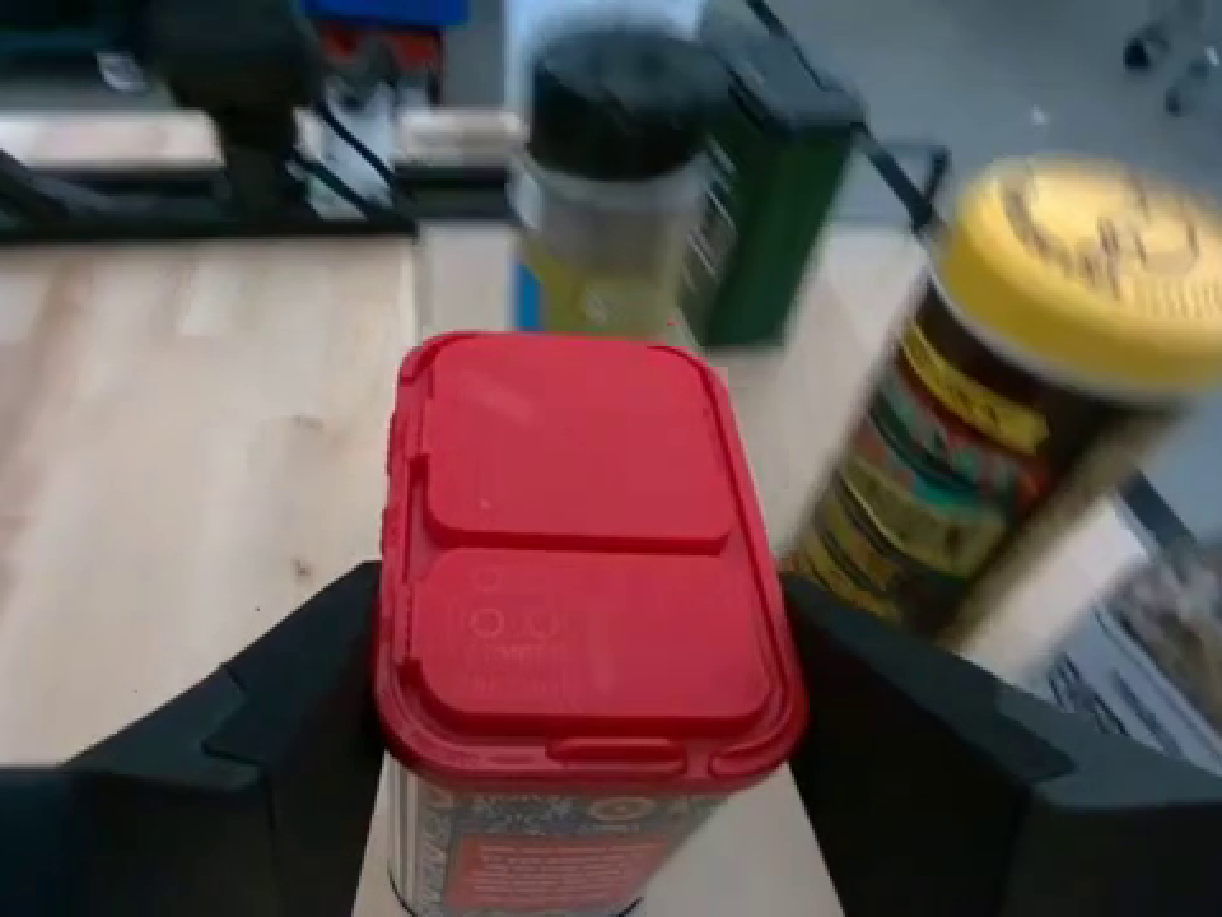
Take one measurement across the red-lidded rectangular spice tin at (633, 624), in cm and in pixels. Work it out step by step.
Physical size: about 4.5 cm
Edge pixels: (375, 624), (787, 624)
Size in pixels = 787 - 375 = 412 px
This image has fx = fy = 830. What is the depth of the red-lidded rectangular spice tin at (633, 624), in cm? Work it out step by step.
Distance from the camera = focal length * physical size / size in pixels = 830 * 4.5 / 412 = 9.1 cm
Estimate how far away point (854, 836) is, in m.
0.08
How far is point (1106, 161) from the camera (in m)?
2.22
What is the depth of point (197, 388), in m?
0.46
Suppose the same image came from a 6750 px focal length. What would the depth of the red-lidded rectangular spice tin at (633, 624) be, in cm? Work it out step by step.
Distance from the camera = focal length * physical size / size in pixels = 6750 * 4.5 / 412 = 73.7 cm
